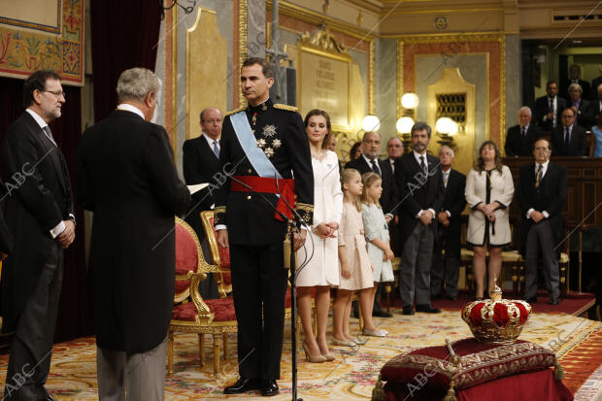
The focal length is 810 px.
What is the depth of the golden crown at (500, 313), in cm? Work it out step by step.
Opposite edges: (465, 305), (519, 336)
True size: about 30.1 cm
Size in the image = sqrt((519 - 465)^2 + (336 - 305)^2) = 62 px
Depth = focal length * true size / size in the image = 810 * 30.1 / 62 = 393.2 cm
